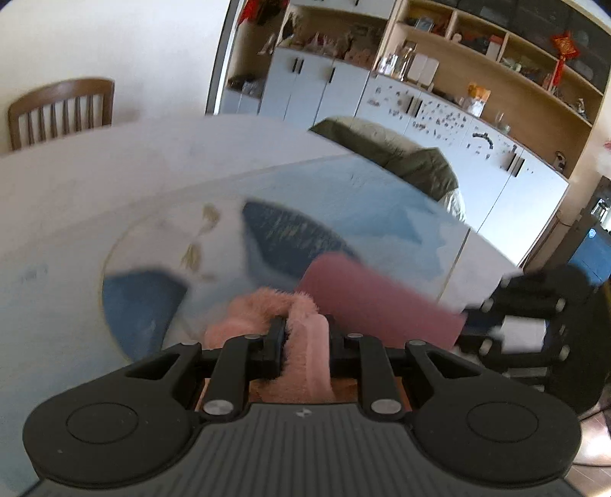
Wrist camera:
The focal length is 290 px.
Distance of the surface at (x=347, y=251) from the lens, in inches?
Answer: 12.0 inches
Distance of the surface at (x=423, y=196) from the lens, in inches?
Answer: 20.2 inches
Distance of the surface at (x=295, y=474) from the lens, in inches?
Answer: 1.5 inches
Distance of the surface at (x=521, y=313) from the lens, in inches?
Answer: 6.2 inches
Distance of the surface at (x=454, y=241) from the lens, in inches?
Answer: 16.0 inches
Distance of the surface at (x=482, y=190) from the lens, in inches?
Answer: 63.7 inches
